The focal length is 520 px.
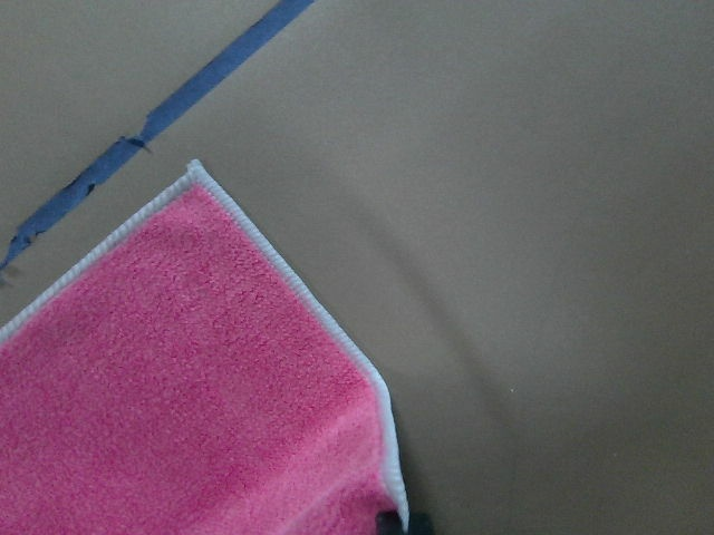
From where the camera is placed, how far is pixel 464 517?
23.1 cm

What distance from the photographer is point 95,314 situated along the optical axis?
9.03 inches

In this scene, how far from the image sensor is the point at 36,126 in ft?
0.764

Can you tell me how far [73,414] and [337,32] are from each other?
0.679 feet

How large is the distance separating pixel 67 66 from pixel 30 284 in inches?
3.95

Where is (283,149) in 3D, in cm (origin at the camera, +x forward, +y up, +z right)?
(23.0, 5.2, -3.3)

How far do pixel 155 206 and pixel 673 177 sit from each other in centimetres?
22.9

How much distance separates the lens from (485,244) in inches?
9.03

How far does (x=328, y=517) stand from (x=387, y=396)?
0.057 m

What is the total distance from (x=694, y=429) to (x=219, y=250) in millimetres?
226

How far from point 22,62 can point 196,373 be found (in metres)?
0.162

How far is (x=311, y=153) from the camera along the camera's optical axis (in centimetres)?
23.0

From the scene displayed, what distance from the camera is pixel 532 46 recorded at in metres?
0.228

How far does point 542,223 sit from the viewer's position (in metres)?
0.229

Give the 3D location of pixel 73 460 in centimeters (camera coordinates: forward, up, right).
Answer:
(23.0, -8.7, -12.8)

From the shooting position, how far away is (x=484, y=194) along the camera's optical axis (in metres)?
0.229

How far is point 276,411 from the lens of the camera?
22.8 cm

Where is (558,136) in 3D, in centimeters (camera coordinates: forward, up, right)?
(22.8, 5.7, 8.8)
